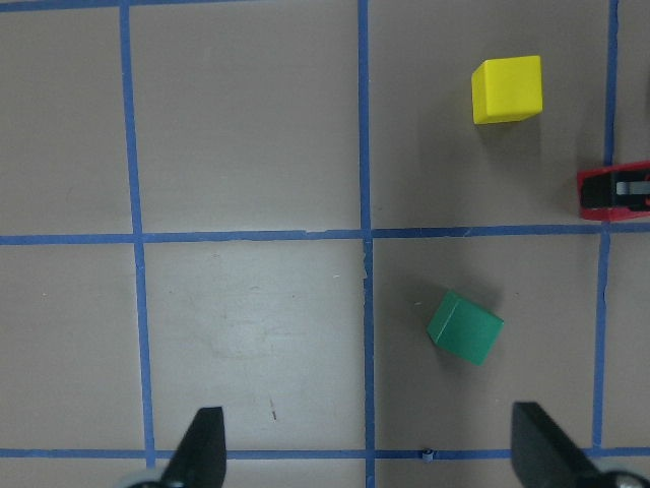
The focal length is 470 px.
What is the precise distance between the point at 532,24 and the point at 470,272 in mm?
250

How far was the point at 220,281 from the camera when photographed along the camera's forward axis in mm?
493

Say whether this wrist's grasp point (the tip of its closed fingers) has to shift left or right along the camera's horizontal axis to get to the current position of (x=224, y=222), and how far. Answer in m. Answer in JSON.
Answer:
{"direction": "left", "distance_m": 0.119}

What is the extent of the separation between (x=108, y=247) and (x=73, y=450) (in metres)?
0.230

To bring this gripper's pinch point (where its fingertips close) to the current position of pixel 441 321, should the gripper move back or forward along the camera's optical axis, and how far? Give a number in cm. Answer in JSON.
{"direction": "forward", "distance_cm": 29.3}

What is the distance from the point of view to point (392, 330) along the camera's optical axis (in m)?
0.492

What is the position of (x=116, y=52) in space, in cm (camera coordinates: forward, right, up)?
(47.3, -21.3, 19.5)

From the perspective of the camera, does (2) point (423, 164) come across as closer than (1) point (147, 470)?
Yes

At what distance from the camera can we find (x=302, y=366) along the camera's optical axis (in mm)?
499

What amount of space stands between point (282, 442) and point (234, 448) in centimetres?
5.4

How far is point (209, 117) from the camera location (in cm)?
47.7

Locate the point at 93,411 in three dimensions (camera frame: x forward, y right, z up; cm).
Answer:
(51.1, -25.4, -18.0)

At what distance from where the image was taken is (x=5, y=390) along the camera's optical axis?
0.512 m

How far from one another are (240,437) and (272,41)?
0.414 meters

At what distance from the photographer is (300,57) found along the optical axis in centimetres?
46.8

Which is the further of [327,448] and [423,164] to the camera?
[327,448]

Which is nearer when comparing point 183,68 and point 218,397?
point 183,68

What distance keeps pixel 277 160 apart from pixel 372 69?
130 mm

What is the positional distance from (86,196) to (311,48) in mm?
276

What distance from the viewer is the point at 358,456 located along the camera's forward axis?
0.506 metres

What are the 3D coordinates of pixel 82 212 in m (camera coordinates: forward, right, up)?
(0.490, -0.255, 0.034)

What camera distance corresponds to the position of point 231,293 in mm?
494

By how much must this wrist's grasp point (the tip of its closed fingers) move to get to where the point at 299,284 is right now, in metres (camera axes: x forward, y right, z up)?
(0.330, -0.042, 0.018)

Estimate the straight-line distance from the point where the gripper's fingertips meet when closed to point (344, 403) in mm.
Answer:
358

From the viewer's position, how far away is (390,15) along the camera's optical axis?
0.462m
